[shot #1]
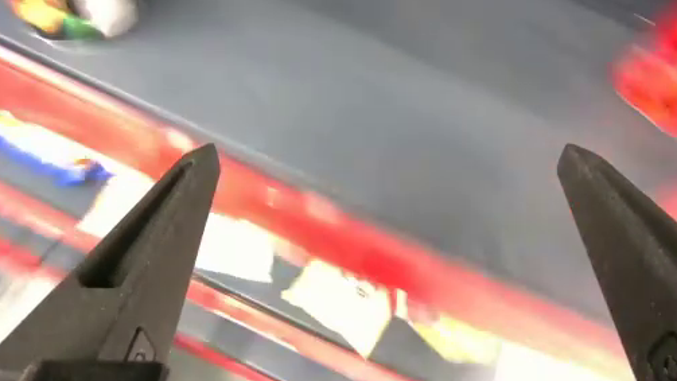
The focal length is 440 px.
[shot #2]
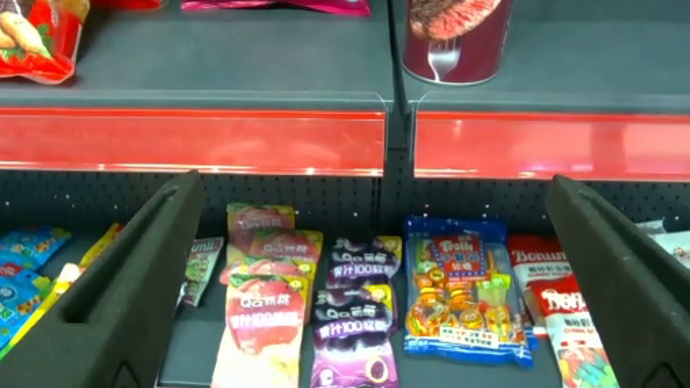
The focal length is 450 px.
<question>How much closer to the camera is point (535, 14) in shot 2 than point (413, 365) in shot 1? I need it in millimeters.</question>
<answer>275 mm</answer>
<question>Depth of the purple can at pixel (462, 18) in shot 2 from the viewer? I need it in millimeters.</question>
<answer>261 mm</answer>
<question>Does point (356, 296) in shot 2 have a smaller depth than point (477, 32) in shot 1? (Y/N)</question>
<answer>N</answer>
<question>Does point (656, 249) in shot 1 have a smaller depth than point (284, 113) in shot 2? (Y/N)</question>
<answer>Y</answer>
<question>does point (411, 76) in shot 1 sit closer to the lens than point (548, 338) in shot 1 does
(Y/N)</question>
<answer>N</answer>
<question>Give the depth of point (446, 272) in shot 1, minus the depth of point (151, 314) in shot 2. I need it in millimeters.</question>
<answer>169 mm</answer>
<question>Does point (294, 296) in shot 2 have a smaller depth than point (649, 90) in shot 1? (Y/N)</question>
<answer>N</answer>
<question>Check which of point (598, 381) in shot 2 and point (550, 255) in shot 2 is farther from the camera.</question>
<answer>point (550, 255) in shot 2</answer>
